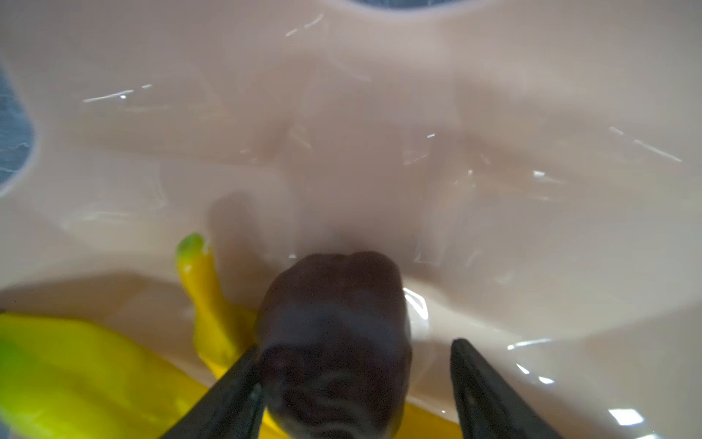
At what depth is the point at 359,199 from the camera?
0.085m

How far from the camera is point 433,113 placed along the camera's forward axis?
6.8 cm

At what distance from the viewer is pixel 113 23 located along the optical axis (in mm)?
62

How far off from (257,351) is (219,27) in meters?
0.088

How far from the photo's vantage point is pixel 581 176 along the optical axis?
2.65 inches

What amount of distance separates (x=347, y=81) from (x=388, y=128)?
0.016 m

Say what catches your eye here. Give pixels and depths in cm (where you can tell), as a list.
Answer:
- dark purple fruit (334, 323)
- bananas (75, 372): 9.1 cm
- dish (380, 114): 7.0 cm

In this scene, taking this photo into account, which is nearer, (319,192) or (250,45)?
(250,45)

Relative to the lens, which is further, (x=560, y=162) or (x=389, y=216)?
(x=389, y=216)

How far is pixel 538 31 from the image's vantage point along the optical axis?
5.3 centimetres

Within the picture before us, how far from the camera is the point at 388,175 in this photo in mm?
80

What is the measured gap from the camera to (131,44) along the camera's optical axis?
0.208 feet

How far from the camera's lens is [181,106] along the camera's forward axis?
0.071 meters

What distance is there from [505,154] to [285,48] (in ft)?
0.216

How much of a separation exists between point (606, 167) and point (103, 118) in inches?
5.49

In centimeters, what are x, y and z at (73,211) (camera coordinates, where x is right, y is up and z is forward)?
(-9.5, 0.1, 8.3)

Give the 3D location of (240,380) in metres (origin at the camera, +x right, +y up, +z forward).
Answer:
(-0.033, -0.044, 0.070)
